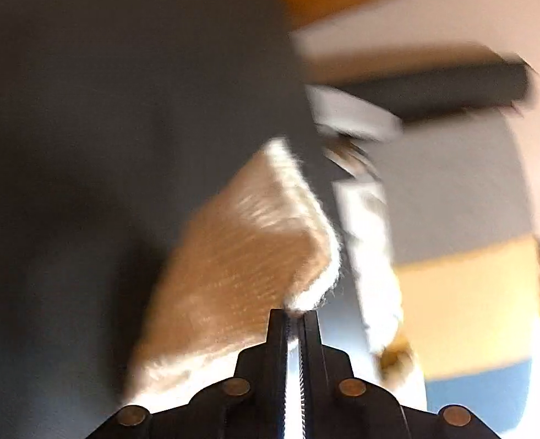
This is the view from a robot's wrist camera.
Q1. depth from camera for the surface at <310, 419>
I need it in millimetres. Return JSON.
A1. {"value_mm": 67}

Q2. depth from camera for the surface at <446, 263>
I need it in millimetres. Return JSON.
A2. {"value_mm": 843}

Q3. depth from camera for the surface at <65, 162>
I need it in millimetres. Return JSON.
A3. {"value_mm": 155}

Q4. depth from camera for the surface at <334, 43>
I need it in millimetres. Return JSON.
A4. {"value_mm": 1132}

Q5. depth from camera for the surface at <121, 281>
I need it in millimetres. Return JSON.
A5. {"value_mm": 171}

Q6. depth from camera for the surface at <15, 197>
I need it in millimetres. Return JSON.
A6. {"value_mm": 129}

